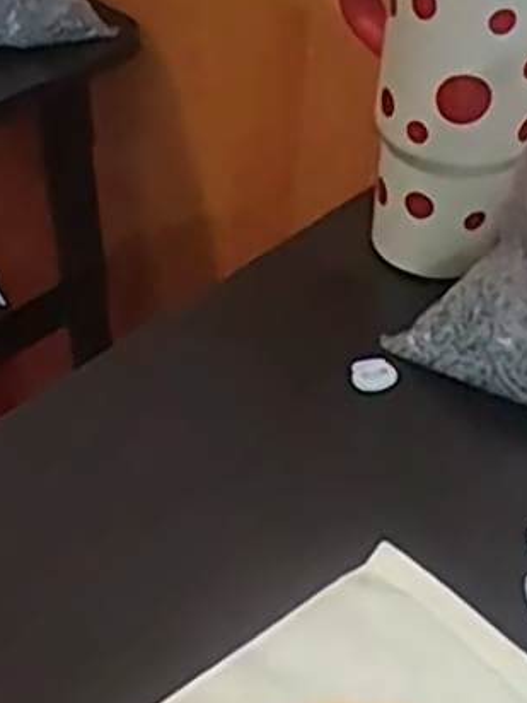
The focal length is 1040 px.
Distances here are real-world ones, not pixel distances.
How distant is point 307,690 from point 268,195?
0.494 m

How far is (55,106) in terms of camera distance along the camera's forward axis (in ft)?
2.610

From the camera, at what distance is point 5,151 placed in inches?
51.54

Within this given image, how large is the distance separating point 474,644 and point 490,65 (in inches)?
10.40

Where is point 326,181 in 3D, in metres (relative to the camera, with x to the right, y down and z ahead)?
(0.050, -0.136, 0.836)

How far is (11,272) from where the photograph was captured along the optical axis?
1.492 m

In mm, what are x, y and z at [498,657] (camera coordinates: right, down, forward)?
(95, 124, 421)

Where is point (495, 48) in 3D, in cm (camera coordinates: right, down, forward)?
(10.7, -14.0, 49.0)

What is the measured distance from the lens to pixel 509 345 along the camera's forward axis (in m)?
0.506

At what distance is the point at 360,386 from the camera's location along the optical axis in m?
0.531

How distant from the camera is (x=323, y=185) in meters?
0.838

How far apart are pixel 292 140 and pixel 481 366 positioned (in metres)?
0.330

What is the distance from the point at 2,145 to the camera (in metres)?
1.291

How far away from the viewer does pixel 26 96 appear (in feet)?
2.506

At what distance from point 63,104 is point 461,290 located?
1.301 feet

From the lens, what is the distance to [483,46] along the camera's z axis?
49.0 cm
